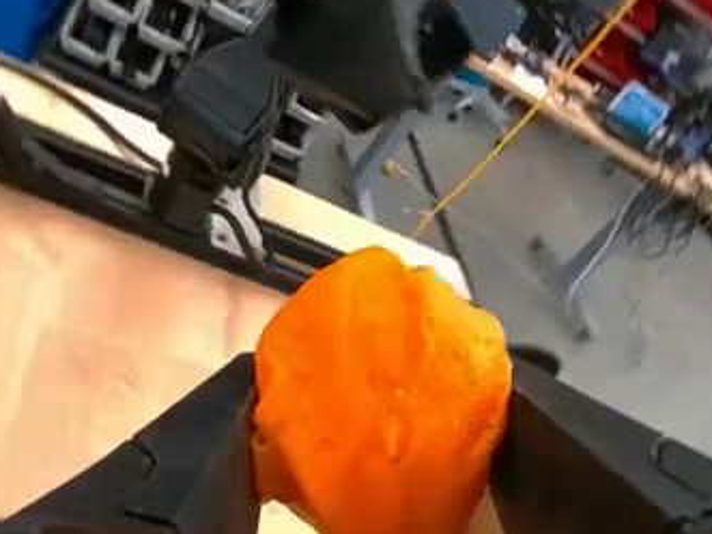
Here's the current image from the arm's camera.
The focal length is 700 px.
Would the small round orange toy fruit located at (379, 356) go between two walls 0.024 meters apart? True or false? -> false
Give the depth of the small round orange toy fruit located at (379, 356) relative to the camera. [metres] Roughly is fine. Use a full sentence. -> The depth of the small round orange toy fruit located at (379, 356) is 0.09 meters.
